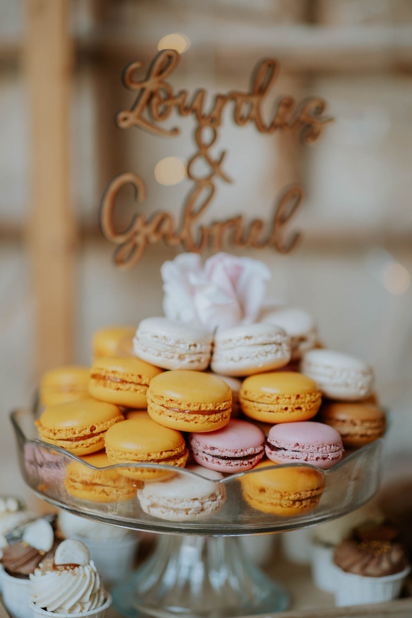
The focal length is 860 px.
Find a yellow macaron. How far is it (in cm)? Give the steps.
Pixel: (78, 425)
Opposite edges: (38, 431), (123, 418)
Apparent size = √((123 - 38)² + (431 - 418)²) = 86 px
Actual size ≈ 4.6 cm
Distance from the camera = focal length × actual size / apparent size = 860 × 4.6 / 86 = 46.0 cm
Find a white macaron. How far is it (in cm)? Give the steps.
Pixel: (250, 350)
Opposite edges: (212, 356), (289, 343)
Apparent size = √((289 - 212)² + (356 - 343)²) = 78 px
Actual size ≈ 4.4 cm
Distance from the camera = focal length × actual size / apparent size = 860 × 4.4 / 78 = 48.5 cm
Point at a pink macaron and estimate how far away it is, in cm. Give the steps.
Pixel: (304, 444)
Opposite edges: (266, 441), (342, 447)
Apparent size = √((342 - 266)² + (447 - 441)²) = 76 px
Actual size ≈ 4.0 cm
Distance from the camera = focal length × actual size / apparent size = 860 × 4.0 / 76 = 45.3 cm
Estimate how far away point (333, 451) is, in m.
0.455
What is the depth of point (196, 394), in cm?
44.3
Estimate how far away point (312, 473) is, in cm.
43.7
